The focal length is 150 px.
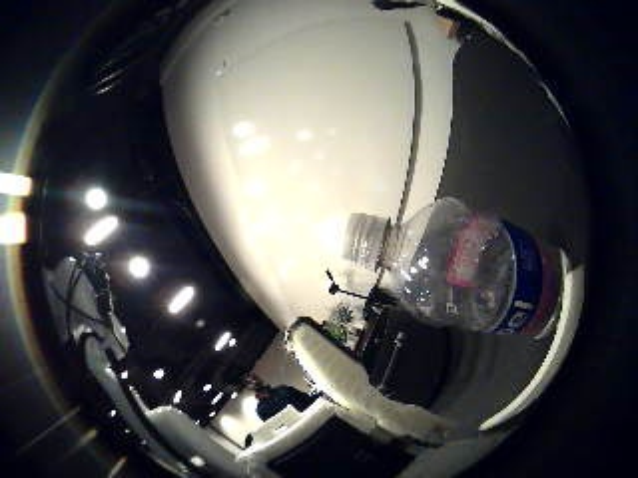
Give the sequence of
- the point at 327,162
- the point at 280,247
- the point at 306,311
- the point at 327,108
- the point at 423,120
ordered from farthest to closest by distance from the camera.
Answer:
the point at 306,311 > the point at 280,247 > the point at 327,162 > the point at 327,108 > the point at 423,120

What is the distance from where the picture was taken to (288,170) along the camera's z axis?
0.95 m

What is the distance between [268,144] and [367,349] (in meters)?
1.20

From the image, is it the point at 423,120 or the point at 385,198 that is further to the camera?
the point at 385,198

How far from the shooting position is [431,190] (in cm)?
60.0

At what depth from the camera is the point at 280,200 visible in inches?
45.37

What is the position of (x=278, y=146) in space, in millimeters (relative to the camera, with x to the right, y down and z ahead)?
(-243, -579, 868)

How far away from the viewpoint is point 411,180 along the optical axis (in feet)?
2.09

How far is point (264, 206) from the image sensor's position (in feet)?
4.24

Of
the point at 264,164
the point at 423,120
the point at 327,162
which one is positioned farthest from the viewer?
the point at 264,164

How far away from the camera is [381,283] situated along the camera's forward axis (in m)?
1.14

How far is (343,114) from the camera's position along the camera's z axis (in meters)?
0.59

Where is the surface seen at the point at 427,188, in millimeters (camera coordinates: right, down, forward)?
(536, -233, 606)

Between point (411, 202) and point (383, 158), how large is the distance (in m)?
0.26

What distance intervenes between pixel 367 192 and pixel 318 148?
1.195ft

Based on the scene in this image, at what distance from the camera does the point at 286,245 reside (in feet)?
4.94

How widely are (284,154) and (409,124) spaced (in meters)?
0.73

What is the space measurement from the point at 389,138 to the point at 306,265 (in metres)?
1.30

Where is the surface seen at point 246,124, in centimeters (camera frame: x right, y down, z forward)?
(-49.8, -80.1, 86.2)

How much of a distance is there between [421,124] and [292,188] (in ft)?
2.79

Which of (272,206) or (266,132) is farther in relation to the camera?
(272,206)

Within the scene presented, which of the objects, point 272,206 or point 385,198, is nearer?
point 385,198

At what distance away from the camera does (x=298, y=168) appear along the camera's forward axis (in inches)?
35.63
